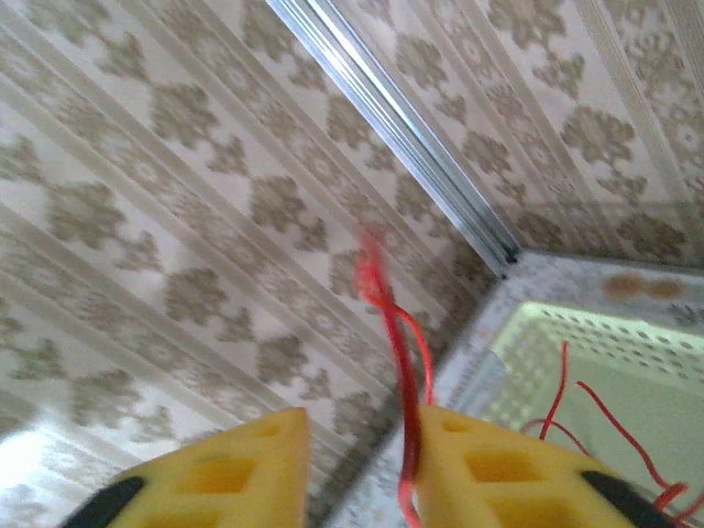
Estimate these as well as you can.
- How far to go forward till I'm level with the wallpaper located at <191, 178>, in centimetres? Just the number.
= 38.9
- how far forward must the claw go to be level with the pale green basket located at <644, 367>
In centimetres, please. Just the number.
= 22.2
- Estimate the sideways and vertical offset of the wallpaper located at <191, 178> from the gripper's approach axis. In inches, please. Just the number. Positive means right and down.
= [-6.9, 1.6]
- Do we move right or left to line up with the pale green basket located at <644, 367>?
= right
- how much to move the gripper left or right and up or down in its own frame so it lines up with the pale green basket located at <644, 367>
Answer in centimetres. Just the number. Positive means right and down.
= [24.9, 16.4]
